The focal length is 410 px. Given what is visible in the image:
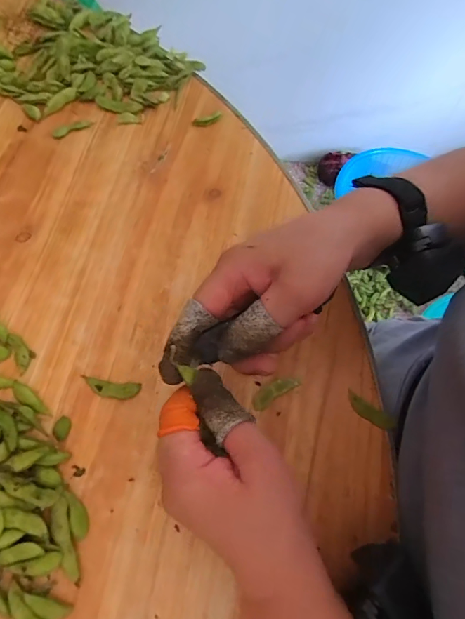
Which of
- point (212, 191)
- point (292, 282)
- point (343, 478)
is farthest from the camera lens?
point (212, 191)

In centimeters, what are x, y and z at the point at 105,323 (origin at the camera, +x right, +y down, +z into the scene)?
(-10.4, 1.1, 33.4)

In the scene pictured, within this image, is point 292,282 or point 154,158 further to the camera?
point 154,158

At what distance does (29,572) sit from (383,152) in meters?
1.35

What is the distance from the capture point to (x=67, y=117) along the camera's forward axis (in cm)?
42.1

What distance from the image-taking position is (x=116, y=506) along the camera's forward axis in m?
0.28

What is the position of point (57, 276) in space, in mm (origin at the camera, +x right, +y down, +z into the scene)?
(-150, -29, 349)

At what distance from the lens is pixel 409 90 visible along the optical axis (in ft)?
3.98

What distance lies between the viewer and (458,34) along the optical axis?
1054 millimetres

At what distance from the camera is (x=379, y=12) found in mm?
1041

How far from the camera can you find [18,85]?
42.8cm

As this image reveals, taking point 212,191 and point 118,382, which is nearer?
point 118,382

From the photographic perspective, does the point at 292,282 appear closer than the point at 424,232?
Yes

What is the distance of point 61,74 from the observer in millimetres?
434

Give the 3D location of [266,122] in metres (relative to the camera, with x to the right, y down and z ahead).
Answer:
(0.114, -0.625, 1.355)

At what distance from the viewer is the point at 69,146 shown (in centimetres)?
40.5

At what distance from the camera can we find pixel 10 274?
13.65 inches

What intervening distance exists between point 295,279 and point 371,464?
0.17m

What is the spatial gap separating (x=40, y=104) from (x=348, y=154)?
3.723ft

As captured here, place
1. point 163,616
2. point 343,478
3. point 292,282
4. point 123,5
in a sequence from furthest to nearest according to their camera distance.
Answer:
point 123,5 → point 343,478 → point 163,616 → point 292,282

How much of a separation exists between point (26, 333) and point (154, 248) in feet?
0.42

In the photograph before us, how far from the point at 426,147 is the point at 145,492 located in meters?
1.43

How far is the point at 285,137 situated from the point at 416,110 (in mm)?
408
